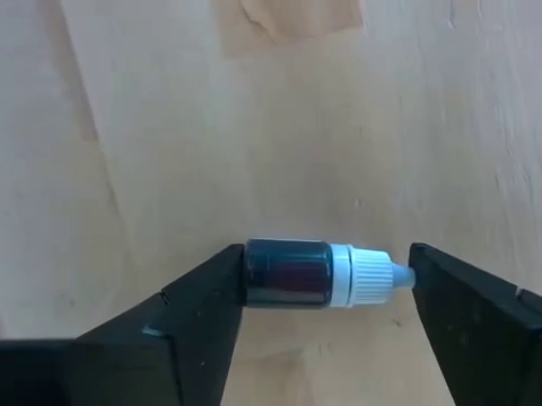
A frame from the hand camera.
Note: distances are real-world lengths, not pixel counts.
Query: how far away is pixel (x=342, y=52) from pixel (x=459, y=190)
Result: Roughly 2 inches in a straight line.
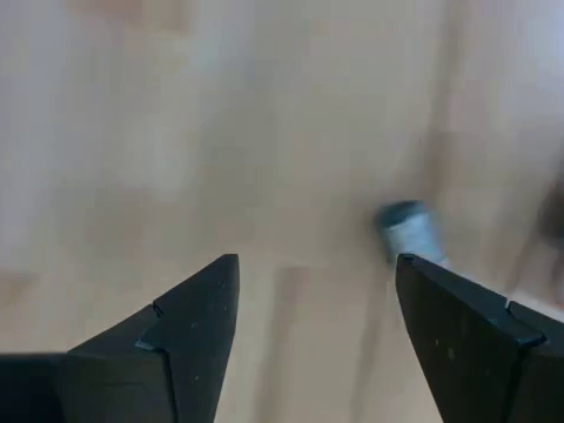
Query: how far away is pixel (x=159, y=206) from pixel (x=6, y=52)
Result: Roughly 3 inches in a straight line.
